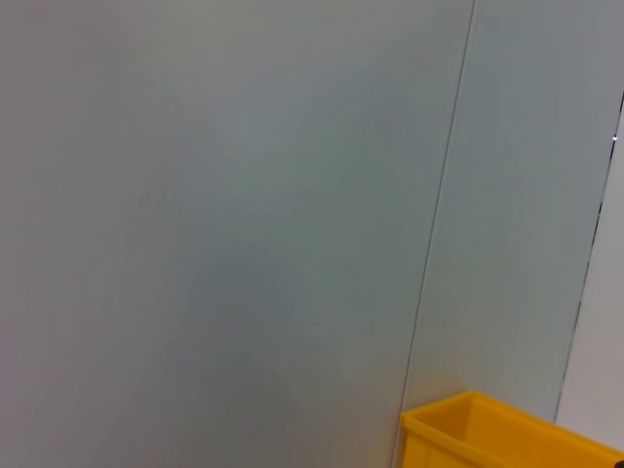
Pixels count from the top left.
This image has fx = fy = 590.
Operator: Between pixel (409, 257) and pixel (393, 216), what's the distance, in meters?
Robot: 0.05 m.
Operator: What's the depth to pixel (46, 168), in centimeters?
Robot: 32 cm.
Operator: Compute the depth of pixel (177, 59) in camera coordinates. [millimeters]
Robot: 354 mm.
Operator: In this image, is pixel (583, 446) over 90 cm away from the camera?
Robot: No.
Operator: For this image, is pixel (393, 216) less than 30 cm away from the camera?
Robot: No.
